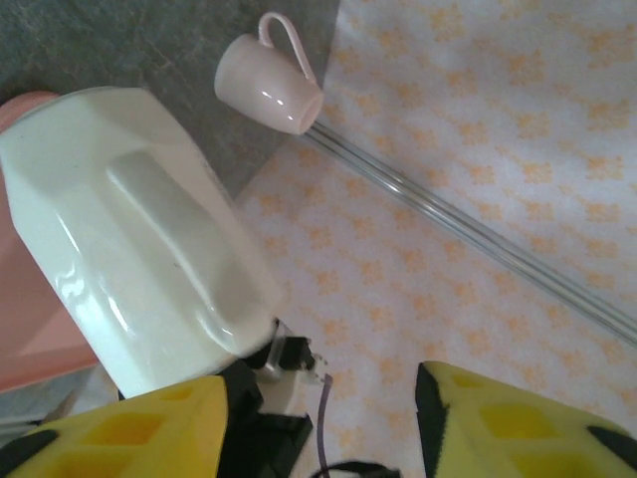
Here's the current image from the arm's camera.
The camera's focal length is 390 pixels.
Compare the depth of the mug at pixel <267, 84> and the spot at pixel <466, 288>; which is closer to the camera? -> the mug at pixel <267, 84>
Compare the depth of the spot at pixel <459, 463> and the spot at pixel <443, 147>; which is closer to the camera? -> the spot at pixel <459, 463>
Compare the depth of the spot at pixel <417, 246> and the spot at pixel <291, 80>; which is closer to the camera? -> the spot at pixel <291, 80>
